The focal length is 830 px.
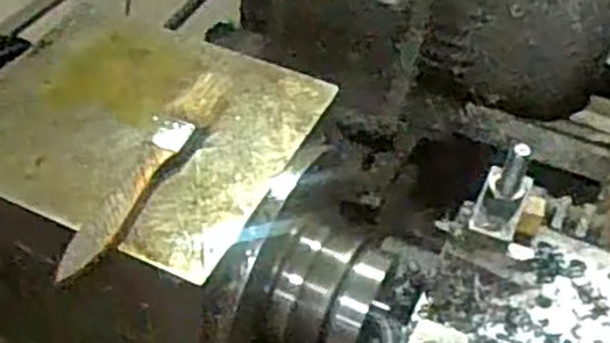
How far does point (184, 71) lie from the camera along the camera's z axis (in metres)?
0.466

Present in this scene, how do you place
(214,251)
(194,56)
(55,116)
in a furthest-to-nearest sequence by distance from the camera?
(194,56)
(55,116)
(214,251)

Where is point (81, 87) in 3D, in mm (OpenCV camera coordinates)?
(-123, -46, 450)

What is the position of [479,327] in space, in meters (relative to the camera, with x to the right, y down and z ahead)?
(0.098, 0.089, 0.478)

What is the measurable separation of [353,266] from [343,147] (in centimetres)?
28.3

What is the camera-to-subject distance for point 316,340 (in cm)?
43.0

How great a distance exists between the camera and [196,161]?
417 millimetres

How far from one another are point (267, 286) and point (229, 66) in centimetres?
12.7

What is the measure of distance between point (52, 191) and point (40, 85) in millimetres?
81

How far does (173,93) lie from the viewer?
45.1 centimetres

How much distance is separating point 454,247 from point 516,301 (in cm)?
4.7

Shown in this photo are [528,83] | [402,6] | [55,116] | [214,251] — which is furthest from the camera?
[528,83]

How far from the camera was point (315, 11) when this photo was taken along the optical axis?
25.35 inches

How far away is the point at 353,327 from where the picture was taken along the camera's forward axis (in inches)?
16.82

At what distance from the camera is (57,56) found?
46.7 cm

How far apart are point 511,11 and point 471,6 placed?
31 mm

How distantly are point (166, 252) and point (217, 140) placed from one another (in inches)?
3.05

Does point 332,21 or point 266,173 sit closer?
point 266,173

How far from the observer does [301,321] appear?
0.430 m

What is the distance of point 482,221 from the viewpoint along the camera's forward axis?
488 mm

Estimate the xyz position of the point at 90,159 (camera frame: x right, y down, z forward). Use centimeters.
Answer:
(-10.9, -0.6, 41.3)

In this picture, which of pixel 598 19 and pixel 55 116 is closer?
pixel 55 116

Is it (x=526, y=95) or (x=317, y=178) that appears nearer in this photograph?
(x=317, y=178)
